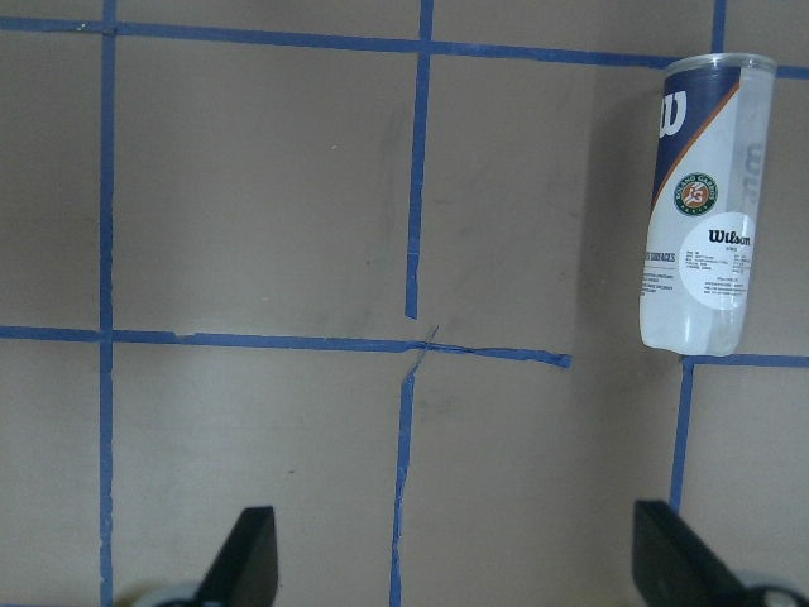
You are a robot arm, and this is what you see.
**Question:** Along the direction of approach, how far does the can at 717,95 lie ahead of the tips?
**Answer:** Around 26.9 centimetres forward.

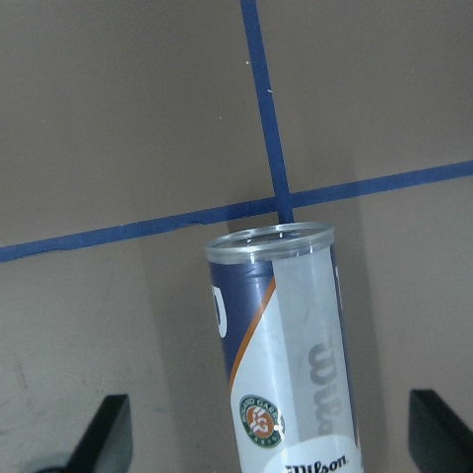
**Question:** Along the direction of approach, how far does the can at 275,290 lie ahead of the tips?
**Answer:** Around 7.8 centimetres forward.

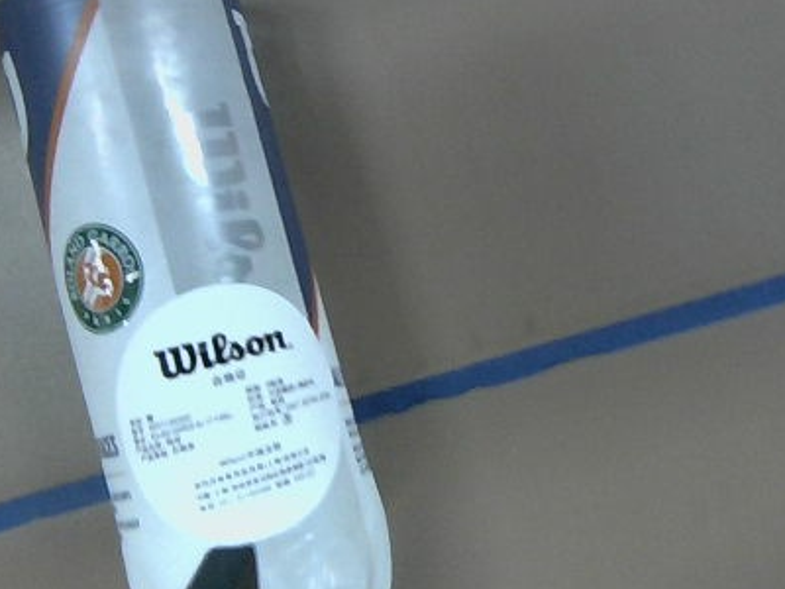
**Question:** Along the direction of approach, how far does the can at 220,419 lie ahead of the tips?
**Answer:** Around 8.1 centimetres forward.

